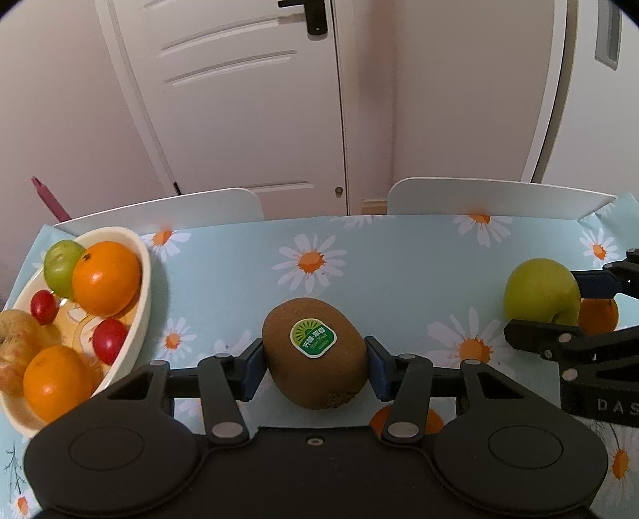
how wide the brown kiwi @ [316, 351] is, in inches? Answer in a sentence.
Side to side, the width of the brown kiwi @ [316, 351] is about 1.8 in.
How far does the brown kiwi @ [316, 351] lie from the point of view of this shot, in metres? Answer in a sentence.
The brown kiwi @ [316, 351] lies at roughly 0.126 m from the camera.
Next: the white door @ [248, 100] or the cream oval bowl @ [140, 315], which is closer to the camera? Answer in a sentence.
The nearer to the camera, of the white door @ [248, 100] and the cream oval bowl @ [140, 315], is the cream oval bowl.
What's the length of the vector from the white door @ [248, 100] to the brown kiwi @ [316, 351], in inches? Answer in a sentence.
A string stretched from the white door @ [248, 100] to the brown kiwi @ [316, 351] would measure 42.6 in.
